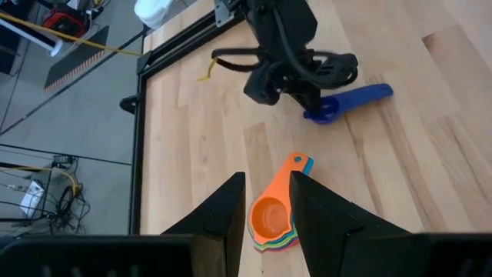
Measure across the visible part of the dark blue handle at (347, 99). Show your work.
True size ~ 12.3 cm
Edges: (307, 118), (383, 84)
Apparent size = sqrt((383 - 307)**2 + (118 - 84)**2) = 83 px
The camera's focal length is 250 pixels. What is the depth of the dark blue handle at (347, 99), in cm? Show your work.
Depth = focal length * true size / apparent size = 250 * 12.3 / 83 = 37.0 cm
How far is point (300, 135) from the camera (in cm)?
43.3
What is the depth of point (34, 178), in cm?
278.3
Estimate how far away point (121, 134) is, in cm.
238.3
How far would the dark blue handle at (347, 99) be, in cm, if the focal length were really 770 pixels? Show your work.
Depth = focal length * true size / apparent size = 770 * 12.3 / 83 = 114.1 cm
